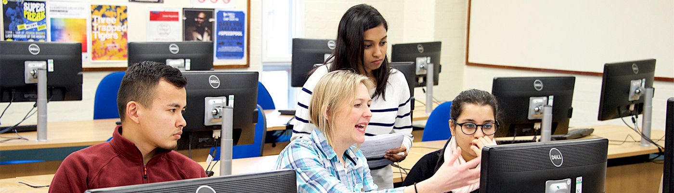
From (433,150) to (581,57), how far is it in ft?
8.13

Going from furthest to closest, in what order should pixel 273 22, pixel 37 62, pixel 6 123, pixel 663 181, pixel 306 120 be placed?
1. pixel 273 22
2. pixel 6 123
3. pixel 37 62
4. pixel 306 120
5. pixel 663 181

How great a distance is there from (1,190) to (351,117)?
4.68 ft

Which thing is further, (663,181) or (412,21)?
(412,21)

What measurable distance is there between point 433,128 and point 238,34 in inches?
102

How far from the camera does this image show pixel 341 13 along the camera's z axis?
604 centimetres

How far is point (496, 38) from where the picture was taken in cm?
587

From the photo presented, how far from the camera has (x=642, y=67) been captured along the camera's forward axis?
3561mm

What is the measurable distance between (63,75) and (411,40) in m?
3.79

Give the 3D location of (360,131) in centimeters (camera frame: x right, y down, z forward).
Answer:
(6, 10, 176)

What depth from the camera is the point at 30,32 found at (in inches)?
188

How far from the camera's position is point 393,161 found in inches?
94.7

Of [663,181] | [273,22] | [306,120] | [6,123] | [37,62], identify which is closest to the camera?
[663,181]

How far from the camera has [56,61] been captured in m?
3.19

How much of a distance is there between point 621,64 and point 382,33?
1685 millimetres

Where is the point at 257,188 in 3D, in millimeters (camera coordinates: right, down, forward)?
(-144, 168, 1178)

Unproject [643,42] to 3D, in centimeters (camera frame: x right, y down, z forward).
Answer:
(226, -40, 476)

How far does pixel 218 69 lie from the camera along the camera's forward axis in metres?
5.55

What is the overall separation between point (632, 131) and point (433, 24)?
7.91 ft

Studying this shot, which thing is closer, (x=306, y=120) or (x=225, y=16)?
(x=306, y=120)

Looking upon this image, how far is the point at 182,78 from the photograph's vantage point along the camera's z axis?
1.76 m

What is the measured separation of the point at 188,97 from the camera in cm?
238

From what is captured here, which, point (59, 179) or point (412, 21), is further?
point (412, 21)
